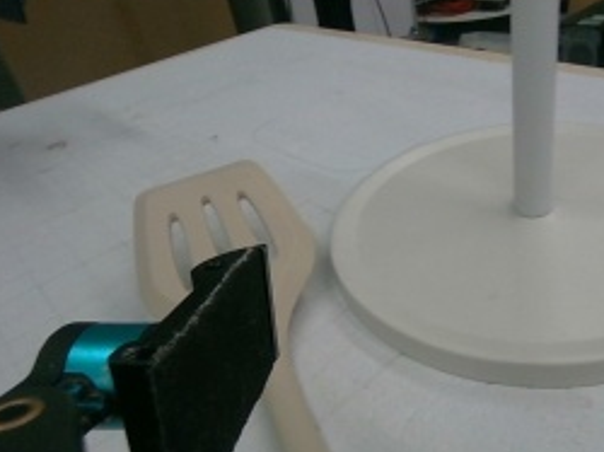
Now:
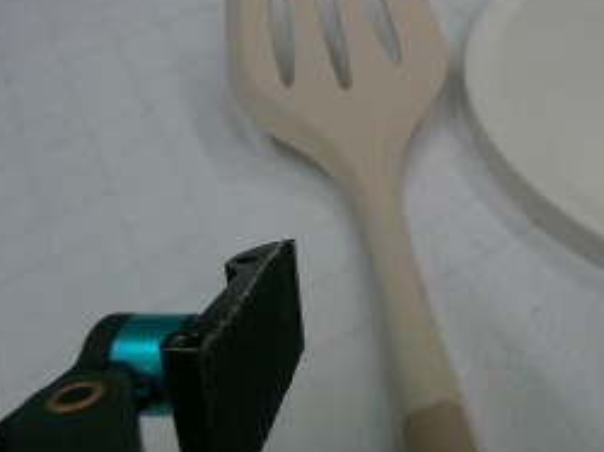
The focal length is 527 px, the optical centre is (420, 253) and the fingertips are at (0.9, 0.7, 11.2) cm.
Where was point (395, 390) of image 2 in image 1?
out of view
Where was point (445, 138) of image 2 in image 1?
[325, 306]
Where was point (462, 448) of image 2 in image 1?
out of view
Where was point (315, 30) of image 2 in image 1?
[207, 244]
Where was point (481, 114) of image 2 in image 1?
[347, 281]
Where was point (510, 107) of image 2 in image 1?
[368, 272]
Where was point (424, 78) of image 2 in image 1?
[299, 262]
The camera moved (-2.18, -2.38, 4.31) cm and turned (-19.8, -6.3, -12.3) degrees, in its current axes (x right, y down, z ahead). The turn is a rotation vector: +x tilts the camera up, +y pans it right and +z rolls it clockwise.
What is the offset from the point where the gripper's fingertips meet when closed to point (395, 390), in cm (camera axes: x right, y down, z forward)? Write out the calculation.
In image 1: out of view, so can't triangulate
Estimated depth ≈ 14.2 cm
Right of the camera = (x - centre x) * depth / focal length = (395 - 420) * 14.2 / 527 = -0.7 cm
Down from the camera = (y - centre y) * depth / focal length = (390 - 253) * 14.2 / 527 = 3.7 cm
Offset = (right, down, depth) - fingertips = (-0.7, 3.7, 14.2) - (0.9, 0.7, 11.2) = (-1.6, 3.0, 3.0) cm
Would closing now pinch that exact spot? no
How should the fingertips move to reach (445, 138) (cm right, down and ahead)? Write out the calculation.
In image 1: (325, 306)
Lens distortion: small
Corrected for the turn = (325, 306) rotated by (19.8, 6.3, 12.3) degrees = (393, 107)
Shift in x = 393 - 445 = -52 px
Pixels from centre = 393 - 420 = -27 px
Depth = (focal length * move right - pixels from centre * move ahead) / shift = (527 * (-2.18) - (-27) * 4.31) / (-52) = (-1148.86 - (-116.37)) / (-52) = -1032.49 / (-52) = 19.9 cm
Right of the camera = (x - centre x) * depth / focal length = (445 - 420) * 19.9 / 527 = 0.9 cm
Down from the camera = (y - centre y) * depth / focal length = (138 - 253) * 19.9 / 527 = -4.3 cm
Offset = (right, down, depth) - fingertips = (0.9, -4.3, 19.9) - (0.9, 0.7, 11.2) = (0.0, -5.0, 8.7) cm
Would closing now pinch that exact spot? no
